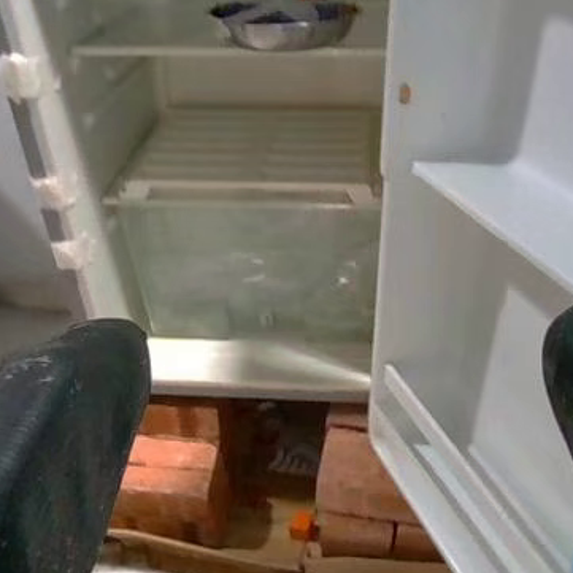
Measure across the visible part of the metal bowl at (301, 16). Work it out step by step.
Physical size ≈ 15.6 cm
Edge pixels: (210, 16), (357, 16)
Size in the image = 357 − 210 = 147 px
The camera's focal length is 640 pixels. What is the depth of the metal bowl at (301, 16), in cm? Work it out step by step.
Depth = focal length × physical size ÷ size in the image = 640 × 15.6 ÷ 147 = 67.9 cm
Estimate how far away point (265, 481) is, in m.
1.052
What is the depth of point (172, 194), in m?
0.818
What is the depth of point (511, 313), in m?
0.587
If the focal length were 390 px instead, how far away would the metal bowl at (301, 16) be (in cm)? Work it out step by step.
Depth = focal length × physical size ÷ size in the image = 390 × 15.6 ÷ 147 = 41.4 cm
